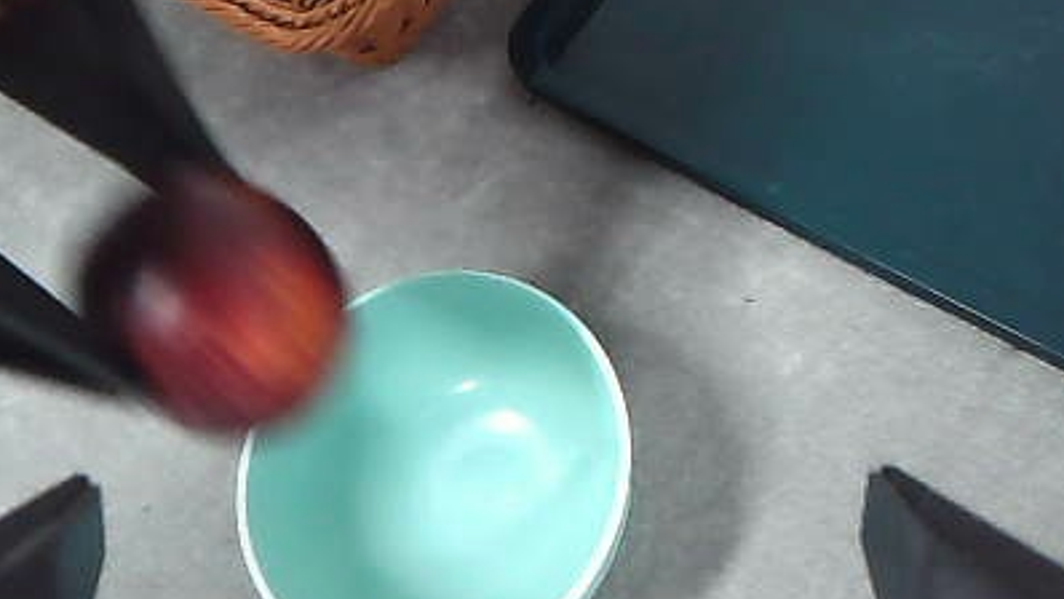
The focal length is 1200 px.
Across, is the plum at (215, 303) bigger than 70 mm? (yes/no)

No

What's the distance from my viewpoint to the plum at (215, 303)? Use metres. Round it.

0.23 m or so.

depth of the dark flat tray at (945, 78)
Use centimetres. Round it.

The depth is 41 cm.

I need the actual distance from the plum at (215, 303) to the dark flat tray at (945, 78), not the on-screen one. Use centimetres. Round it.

Approximately 28 cm.

